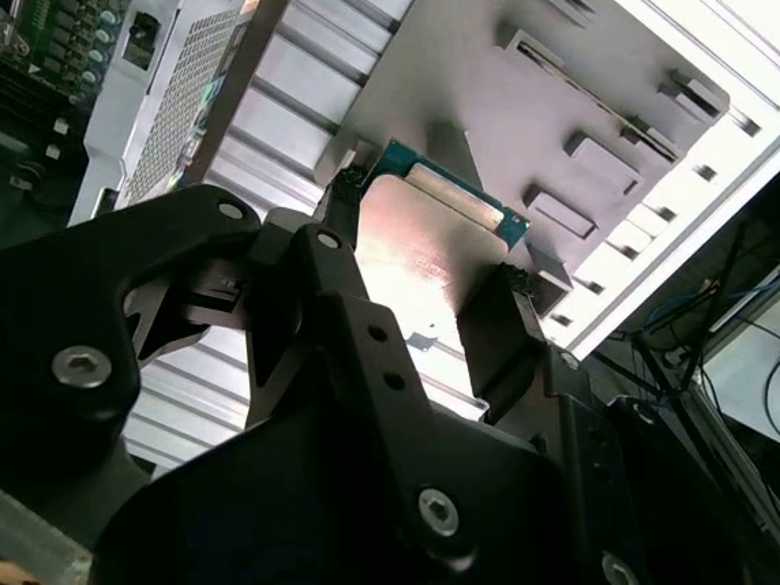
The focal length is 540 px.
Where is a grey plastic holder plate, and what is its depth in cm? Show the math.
Position in the image: (572, 102)
Opposite edges: (391, 42), (647, 194)
Size in the image = sqrt((647 - 391)^2 + (194 - 42)^2) = 298 px
Real size: about 21.5 cm
Distance = focal length * real size / size in the image = 540 * 21.5 / 298 = 39.0 cm
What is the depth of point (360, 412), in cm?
7.1
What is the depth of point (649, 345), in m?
1.34
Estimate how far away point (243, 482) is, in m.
0.06
